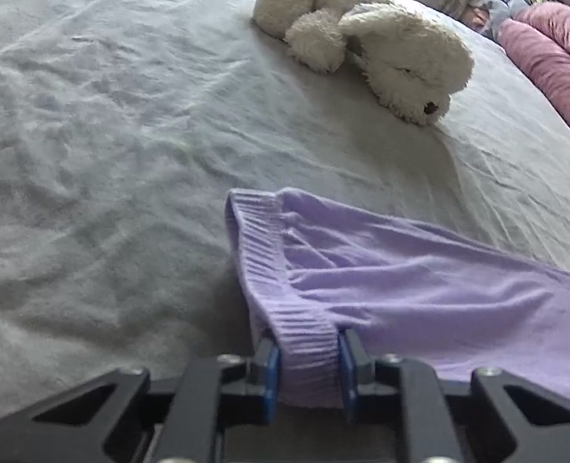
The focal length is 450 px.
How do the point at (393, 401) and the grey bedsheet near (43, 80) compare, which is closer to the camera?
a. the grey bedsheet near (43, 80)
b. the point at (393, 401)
b

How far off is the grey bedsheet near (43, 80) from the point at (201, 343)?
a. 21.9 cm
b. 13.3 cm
a

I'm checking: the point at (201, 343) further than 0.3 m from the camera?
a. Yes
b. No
b

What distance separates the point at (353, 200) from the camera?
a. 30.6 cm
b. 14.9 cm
a

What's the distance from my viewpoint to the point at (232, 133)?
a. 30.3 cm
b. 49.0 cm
a

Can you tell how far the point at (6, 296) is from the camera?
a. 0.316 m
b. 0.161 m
b

